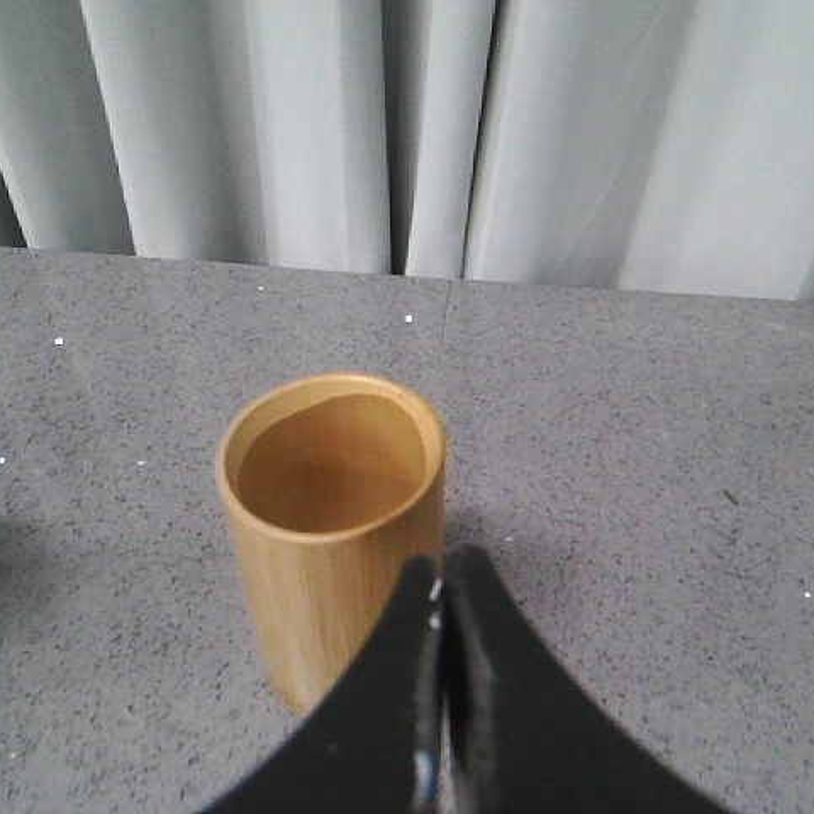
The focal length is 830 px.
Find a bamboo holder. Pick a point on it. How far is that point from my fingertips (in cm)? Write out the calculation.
Where the fingertips would meet: at (461, 616), depth ≈ 11.7 cm
Bamboo holder: at (331, 462), depth ≈ 34.2 cm
Ahead = object depth - fingertip depth = 34.2 - 11.7 = 22.5 cm
Right of the fingertips ≈ -4.8 cm
Down from the fingertips ≈ -0.1 cm
Straight-line distance = √(ahead² + right² + down²) = √(22.5² + (-4.8)² + (-0.1)²) = 23.0 cm
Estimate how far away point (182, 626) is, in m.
0.384
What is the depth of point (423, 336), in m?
0.549
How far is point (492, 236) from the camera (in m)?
0.578
